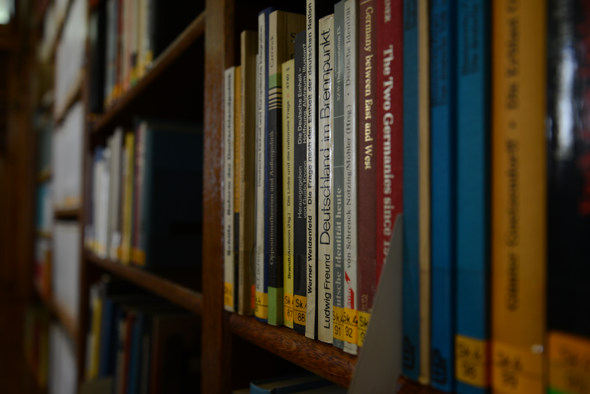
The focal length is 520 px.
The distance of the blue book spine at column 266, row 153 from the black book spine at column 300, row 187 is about 48 mm.
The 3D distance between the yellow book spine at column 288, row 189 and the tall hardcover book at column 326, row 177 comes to 45 mm.
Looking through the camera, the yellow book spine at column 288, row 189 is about 364 mm away.
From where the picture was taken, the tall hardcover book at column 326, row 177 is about 327 mm away.
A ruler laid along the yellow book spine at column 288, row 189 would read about 187 mm.
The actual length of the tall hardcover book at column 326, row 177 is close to 206 mm.
